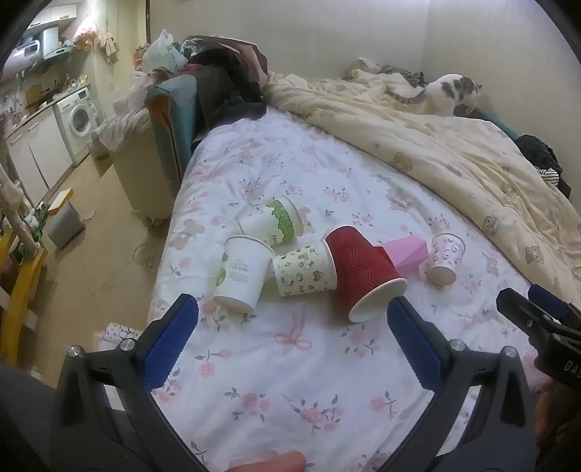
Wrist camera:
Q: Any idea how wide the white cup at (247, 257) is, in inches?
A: Roughly 2.1 inches.
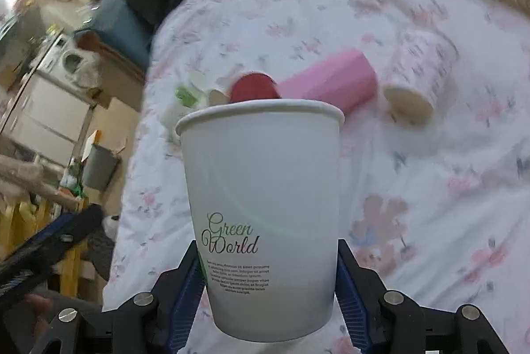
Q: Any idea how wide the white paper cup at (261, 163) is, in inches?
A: Roughly 2.1 inches.
